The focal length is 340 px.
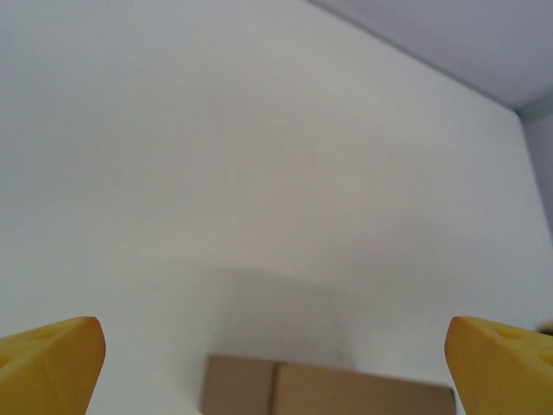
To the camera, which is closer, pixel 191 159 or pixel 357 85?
pixel 191 159

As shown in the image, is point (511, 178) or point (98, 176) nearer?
point (98, 176)

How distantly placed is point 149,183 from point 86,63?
0.369ft

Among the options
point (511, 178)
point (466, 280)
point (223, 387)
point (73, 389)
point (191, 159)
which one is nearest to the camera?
point (73, 389)

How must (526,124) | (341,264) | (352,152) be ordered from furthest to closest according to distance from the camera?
(526,124)
(352,152)
(341,264)

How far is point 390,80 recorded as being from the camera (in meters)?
0.49

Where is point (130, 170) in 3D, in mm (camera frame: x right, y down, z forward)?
(-113, -29, 269)

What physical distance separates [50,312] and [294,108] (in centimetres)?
29.1

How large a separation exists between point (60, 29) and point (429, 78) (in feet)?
1.68

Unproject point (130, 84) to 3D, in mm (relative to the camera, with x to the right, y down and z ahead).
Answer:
(-122, -106, 289)

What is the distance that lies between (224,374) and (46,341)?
0.564 ft

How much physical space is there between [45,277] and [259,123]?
0.23 meters

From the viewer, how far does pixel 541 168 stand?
2.183 ft

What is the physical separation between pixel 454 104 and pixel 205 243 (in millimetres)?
498

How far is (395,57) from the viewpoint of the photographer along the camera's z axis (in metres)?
0.51

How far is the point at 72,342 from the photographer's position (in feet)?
0.28

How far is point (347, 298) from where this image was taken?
339 mm

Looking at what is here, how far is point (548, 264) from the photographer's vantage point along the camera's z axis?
1.862ft

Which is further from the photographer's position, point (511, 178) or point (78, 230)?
point (511, 178)

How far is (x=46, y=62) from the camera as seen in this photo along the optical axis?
0.26 metres

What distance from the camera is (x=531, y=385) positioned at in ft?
0.22

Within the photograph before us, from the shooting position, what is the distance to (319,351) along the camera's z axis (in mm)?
306

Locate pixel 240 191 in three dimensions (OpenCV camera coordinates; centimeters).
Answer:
(-3.0, -1.5, 31.2)
